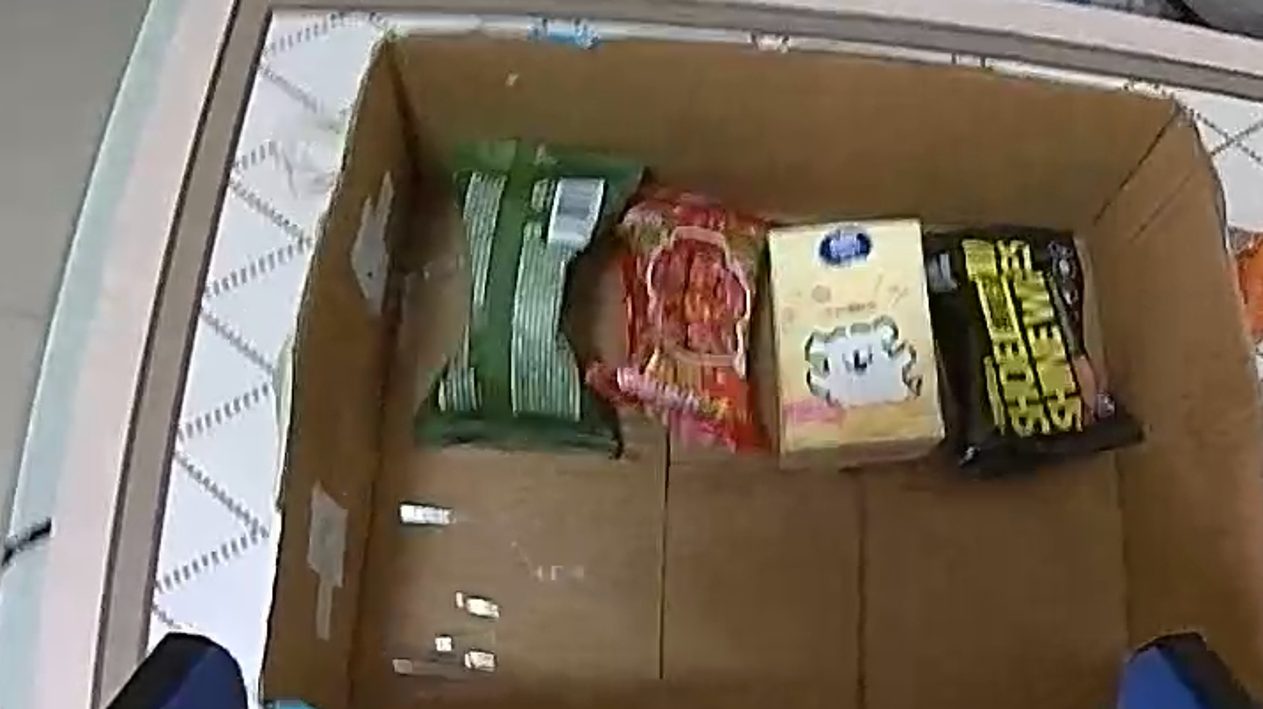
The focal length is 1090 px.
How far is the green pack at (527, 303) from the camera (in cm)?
44.9
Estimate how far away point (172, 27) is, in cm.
52.4
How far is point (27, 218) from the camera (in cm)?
126.0
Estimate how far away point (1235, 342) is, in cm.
37.7
